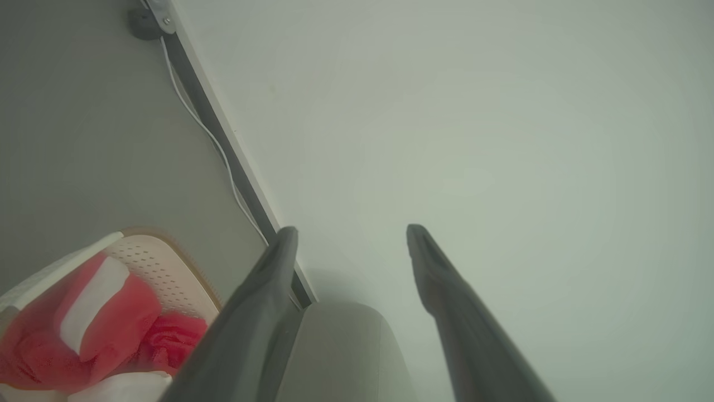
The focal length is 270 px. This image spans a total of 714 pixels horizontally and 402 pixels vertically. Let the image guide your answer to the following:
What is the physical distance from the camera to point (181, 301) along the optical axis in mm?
427

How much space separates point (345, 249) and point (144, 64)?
2.130ft

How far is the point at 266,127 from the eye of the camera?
2.169 ft

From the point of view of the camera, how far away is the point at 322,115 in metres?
0.624

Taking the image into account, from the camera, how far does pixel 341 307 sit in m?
0.769

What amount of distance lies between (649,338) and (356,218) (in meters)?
1.019

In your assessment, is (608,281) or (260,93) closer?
(260,93)

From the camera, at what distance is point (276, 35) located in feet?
1.809

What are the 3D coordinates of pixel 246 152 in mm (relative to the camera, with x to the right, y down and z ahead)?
(-292, -159, 704)

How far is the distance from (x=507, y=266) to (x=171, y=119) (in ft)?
3.043

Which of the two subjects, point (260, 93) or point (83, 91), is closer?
point (83, 91)

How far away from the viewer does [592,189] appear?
0.617 meters

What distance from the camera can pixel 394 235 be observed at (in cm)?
76.8

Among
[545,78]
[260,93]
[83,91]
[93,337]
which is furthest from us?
[260,93]

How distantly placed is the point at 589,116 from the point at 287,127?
26.00 inches

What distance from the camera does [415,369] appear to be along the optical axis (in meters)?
1.096

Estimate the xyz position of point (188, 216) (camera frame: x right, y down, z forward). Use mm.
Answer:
(-371, 7, 581)

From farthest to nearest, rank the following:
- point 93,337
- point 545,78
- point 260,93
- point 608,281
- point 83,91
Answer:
point 608,281
point 260,93
point 545,78
point 83,91
point 93,337

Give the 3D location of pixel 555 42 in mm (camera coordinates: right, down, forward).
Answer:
(369, -320, 486)

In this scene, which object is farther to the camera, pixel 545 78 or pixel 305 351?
pixel 305 351

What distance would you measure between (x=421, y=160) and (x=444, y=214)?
0.529ft

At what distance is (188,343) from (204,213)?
0.313 metres

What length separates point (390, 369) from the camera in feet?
2.073
